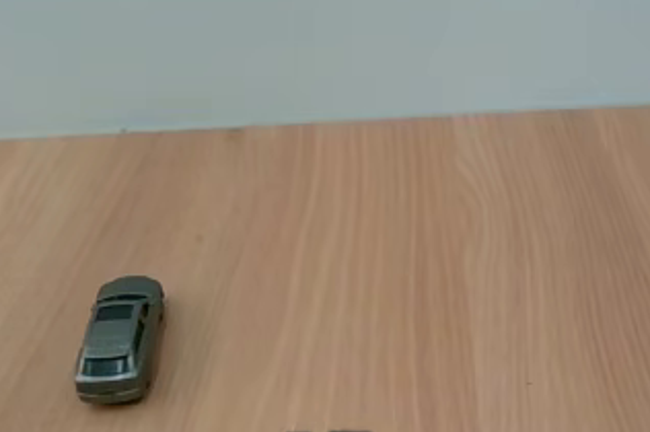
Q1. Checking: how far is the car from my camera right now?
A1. Roughly 306 millimeters from the viewpoint.

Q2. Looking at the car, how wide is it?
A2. Around 28 millimeters, I'd say.

